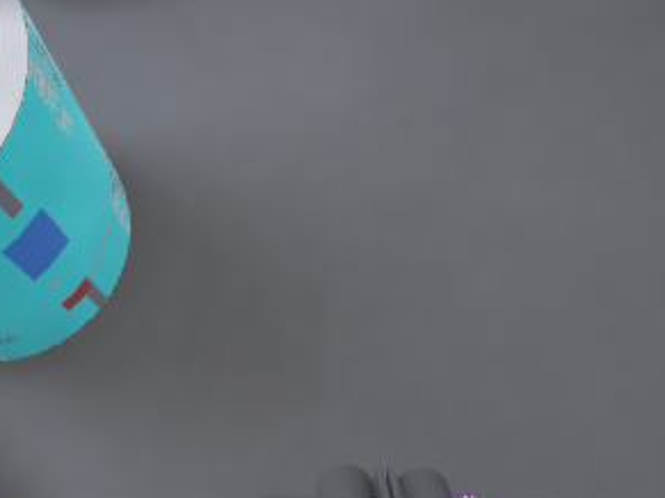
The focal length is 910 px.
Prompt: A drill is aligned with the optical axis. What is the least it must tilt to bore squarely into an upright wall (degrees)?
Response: 73

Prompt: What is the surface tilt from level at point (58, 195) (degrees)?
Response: 90

